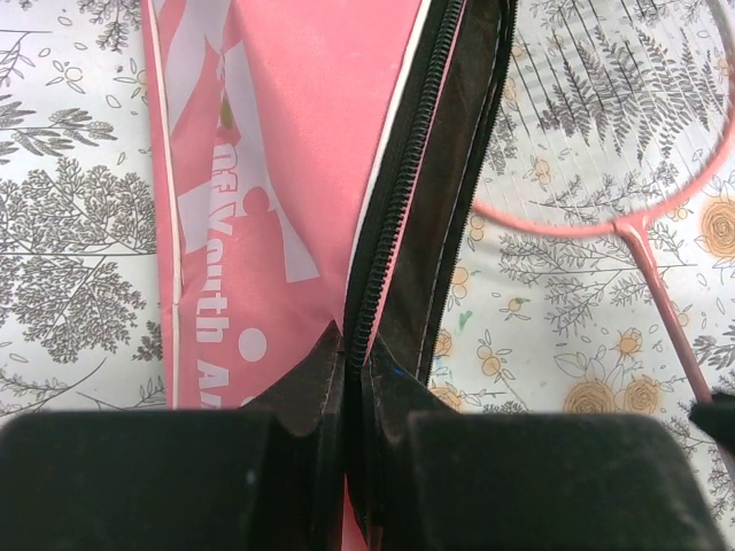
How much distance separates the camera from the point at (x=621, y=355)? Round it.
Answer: It's about 30 cm away.
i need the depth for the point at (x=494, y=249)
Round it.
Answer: Estimated at 29 cm.
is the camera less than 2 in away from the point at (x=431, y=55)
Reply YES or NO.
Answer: NO.
